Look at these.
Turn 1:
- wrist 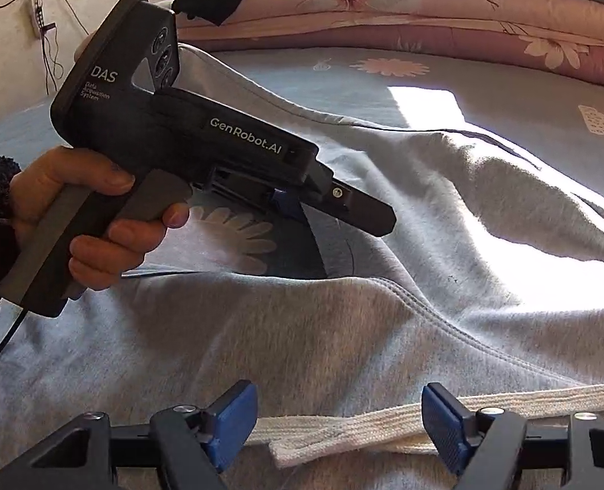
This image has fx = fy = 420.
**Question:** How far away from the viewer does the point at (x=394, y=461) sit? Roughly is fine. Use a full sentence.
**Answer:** In this image, the depth of the point at (x=394, y=461) is roughly 17 cm.

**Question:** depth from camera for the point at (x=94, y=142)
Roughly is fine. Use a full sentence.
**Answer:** The photo places the point at (x=94, y=142) at a depth of 20 cm.

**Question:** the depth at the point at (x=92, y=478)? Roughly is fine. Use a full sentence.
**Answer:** The z-distance from the camera to the point at (x=92, y=478) is 6 cm.

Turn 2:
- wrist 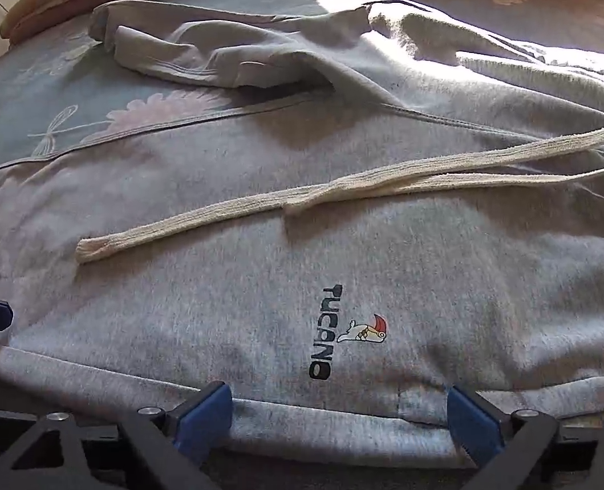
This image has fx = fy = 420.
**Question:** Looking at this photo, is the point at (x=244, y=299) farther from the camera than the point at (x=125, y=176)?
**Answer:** no

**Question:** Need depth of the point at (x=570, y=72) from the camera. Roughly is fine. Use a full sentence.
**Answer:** The range from the camera to the point at (x=570, y=72) is 29 cm.

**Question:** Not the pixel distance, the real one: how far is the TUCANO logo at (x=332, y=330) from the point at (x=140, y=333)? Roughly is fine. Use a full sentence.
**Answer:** The distance separating the TUCANO logo at (x=332, y=330) and the point at (x=140, y=333) is roughly 10 cm.

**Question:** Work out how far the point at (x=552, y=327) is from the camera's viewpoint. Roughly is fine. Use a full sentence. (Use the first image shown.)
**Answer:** The camera sees the point at (x=552, y=327) at a depth of 21 cm.

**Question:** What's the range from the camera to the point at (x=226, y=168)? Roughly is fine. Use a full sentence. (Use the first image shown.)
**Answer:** The estimated depth of the point at (x=226, y=168) from the camera is 21 cm.

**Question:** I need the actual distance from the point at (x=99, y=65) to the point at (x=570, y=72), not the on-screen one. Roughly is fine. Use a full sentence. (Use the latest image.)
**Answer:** The Euclidean distance from the point at (x=99, y=65) to the point at (x=570, y=72) measures 59 cm.

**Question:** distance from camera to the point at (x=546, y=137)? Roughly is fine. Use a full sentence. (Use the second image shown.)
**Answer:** Looking through the camera, the point at (x=546, y=137) is about 25 cm away.

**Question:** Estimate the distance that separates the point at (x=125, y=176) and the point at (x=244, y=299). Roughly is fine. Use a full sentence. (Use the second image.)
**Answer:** The vector from the point at (x=125, y=176) to the point at (x=244, y=299) has a length of 16 cm.

